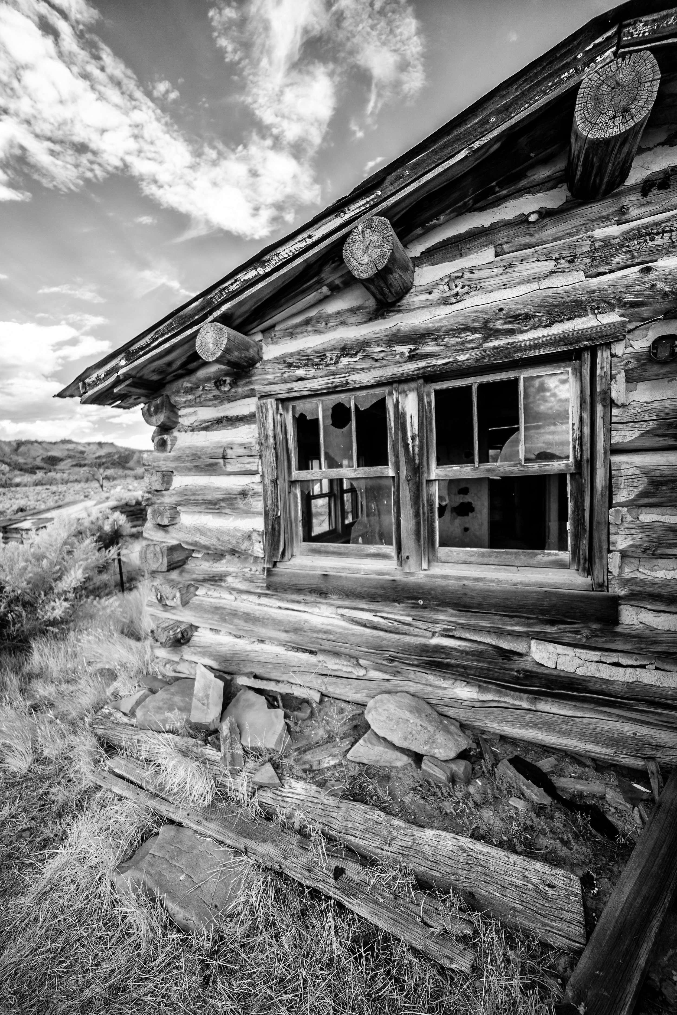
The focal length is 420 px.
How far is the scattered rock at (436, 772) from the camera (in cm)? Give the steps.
Edge pixels: (421, 763), (452, 779)
Actual size ≈ 23.7 cm
Size in the image = √((452 − 421)² + (779 − 763)²) = 35 px
Distance = focal length × actual size ÷ size in the image = 420 × 23.7 ÷ 35 = 284.4 cm
